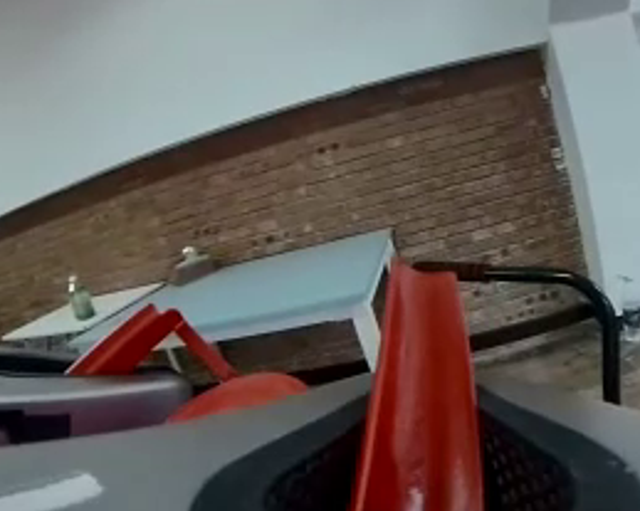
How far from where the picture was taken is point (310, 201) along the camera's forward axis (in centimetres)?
178.8

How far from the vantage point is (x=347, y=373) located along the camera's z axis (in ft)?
6.550

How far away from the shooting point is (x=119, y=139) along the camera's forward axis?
1.839 m

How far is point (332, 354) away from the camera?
1988 millimetres

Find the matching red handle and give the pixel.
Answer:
[421,430]

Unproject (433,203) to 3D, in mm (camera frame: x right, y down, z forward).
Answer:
(514, -233, 1630)

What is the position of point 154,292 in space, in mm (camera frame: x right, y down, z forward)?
(-827, 194, 1907)

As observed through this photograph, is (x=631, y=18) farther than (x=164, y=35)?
No

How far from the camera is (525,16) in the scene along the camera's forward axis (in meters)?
1.170

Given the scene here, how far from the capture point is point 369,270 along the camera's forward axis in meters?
1.190

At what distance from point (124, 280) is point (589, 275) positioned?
2553mm

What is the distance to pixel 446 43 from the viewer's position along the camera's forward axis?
4.278 feet

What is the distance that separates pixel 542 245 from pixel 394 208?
0.741 m

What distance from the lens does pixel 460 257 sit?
5.465 ft

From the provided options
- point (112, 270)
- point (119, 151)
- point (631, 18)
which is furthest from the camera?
point (112, 270)

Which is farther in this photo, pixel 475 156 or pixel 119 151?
pixel 119 151

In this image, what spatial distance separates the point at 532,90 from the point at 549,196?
1.682 feet

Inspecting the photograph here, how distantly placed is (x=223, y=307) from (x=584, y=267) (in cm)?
160.3
